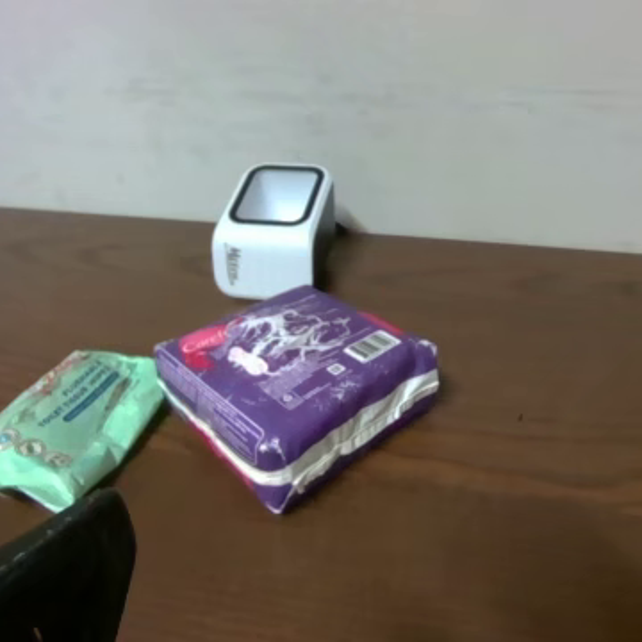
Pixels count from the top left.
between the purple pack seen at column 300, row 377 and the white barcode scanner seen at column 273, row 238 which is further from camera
The white barcode scanner
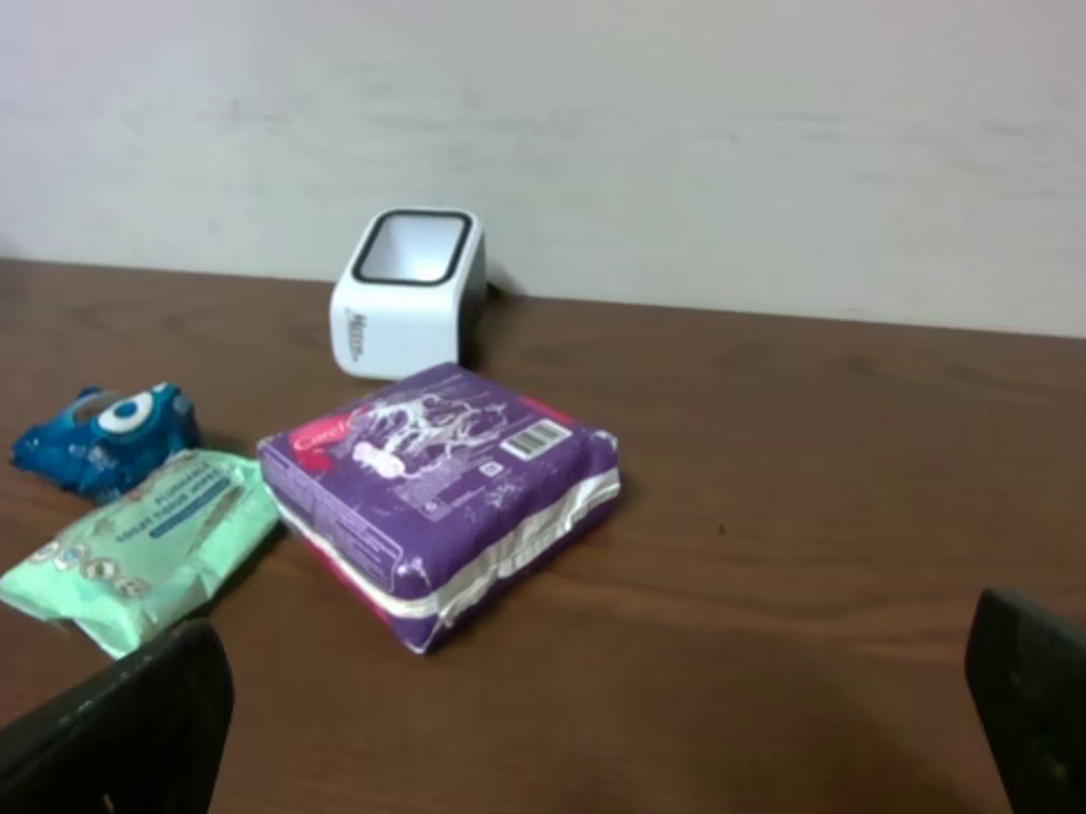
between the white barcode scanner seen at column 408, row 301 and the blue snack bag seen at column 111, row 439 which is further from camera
The white barcode scanner
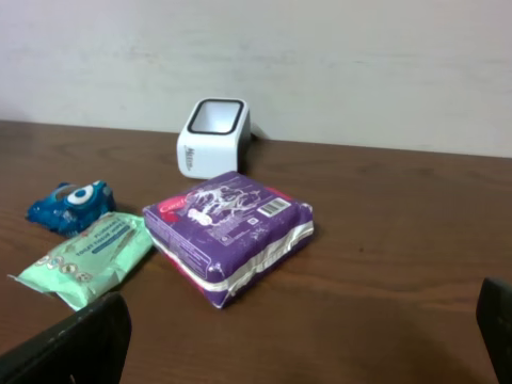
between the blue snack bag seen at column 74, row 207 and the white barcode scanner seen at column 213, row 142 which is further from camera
The white barcode scanner
